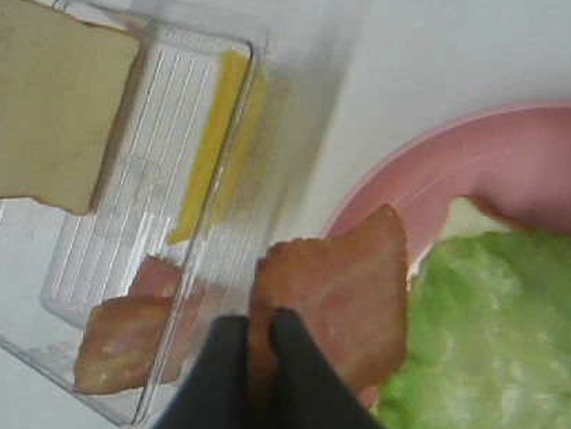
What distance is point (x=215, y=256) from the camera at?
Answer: 35.4 centimeters
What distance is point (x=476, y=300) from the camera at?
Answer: 27.0 centimeters
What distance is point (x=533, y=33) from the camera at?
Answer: 30.0 centimeters
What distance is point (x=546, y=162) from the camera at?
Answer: 28.8 centimeters
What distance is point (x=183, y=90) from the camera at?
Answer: 37.0 centimeters
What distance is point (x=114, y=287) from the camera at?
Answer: 38.3 centimeters
